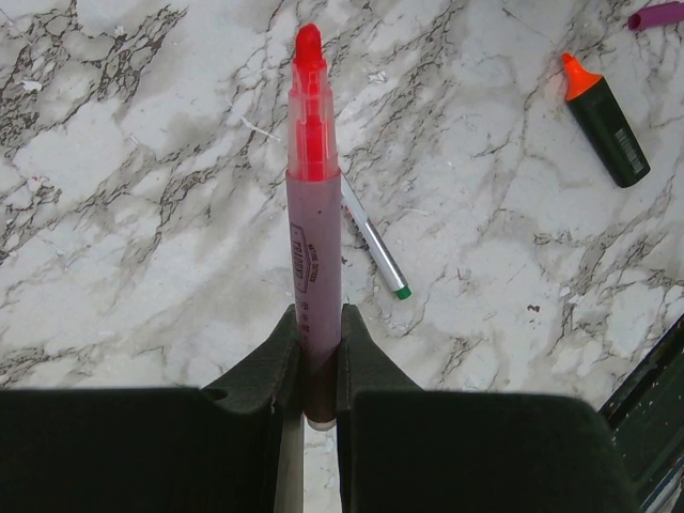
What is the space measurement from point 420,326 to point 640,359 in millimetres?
173

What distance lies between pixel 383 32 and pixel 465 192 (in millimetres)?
112

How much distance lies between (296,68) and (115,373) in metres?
0.23

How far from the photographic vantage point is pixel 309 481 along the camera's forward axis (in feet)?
0.33

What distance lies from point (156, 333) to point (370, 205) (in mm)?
148

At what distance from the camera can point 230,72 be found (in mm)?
241

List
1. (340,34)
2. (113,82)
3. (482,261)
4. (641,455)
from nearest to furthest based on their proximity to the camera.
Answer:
(113,82) → (340,34) → (482,261) → (641,455)

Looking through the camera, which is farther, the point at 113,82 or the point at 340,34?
the point at 340,34

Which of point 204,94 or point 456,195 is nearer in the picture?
point 204,94

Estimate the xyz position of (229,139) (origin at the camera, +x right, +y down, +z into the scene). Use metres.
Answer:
(-0.068, -0.071, 0.243)

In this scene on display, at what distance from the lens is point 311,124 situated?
0.07 meters

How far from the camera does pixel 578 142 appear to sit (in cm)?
28.4

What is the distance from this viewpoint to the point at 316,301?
9.7 centimetres

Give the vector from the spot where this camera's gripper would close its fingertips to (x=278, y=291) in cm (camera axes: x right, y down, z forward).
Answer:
(-3.4, -0.1, 10.4)

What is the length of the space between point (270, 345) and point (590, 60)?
302 millimetres

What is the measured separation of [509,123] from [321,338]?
0.23 meters

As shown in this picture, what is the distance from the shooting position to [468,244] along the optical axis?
273mm

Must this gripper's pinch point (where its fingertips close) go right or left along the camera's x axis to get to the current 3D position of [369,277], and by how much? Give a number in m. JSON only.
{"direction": "right", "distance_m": 0.022}

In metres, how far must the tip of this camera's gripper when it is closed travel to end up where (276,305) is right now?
0.11

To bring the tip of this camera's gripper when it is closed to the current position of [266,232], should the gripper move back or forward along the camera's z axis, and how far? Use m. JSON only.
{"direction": "forward", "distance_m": 0.101}

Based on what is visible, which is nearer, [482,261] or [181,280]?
[181,280]

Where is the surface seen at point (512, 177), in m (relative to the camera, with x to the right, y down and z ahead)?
(0.111, -0.056, 0.276)

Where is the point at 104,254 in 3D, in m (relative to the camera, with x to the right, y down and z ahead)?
(-0.136, -0.004, 0.234)

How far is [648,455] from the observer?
1.014 ft

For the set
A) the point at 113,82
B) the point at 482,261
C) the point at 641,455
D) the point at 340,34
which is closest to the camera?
the point at 113,82

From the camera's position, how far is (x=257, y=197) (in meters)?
0.25

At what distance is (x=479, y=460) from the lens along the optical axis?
0.03 m
